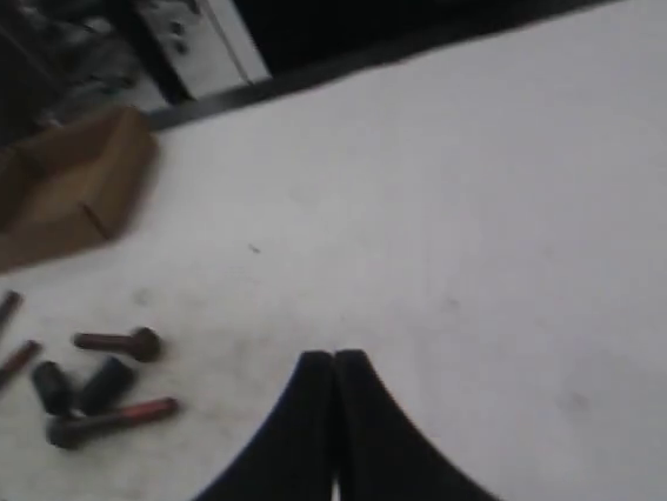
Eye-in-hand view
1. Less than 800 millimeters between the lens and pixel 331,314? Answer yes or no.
yes
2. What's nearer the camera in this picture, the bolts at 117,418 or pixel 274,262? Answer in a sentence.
The bolts at 117,418 is closer to the camera.
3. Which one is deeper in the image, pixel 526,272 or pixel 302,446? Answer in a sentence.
Pixel 526,272 is farther.
